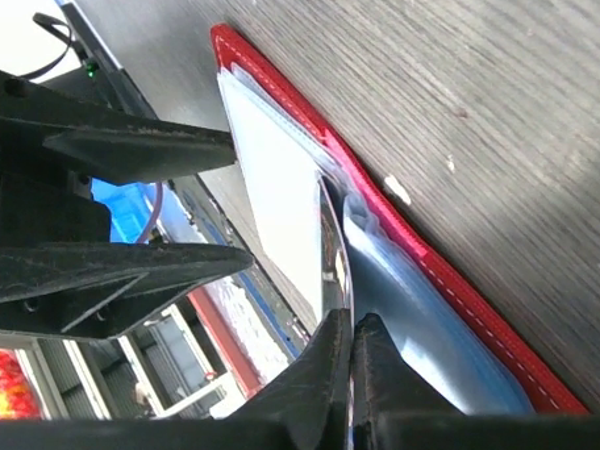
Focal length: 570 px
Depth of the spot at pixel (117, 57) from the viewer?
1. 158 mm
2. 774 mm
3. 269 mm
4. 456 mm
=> 4.
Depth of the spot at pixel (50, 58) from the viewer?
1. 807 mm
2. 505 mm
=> 1.
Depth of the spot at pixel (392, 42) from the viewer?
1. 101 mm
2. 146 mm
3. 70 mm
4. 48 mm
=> 1.
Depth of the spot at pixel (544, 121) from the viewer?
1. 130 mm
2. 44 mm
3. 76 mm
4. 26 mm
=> 3.
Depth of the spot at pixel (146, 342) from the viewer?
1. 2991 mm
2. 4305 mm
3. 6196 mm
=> 2.
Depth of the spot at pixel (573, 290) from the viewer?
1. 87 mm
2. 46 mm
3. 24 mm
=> 1.
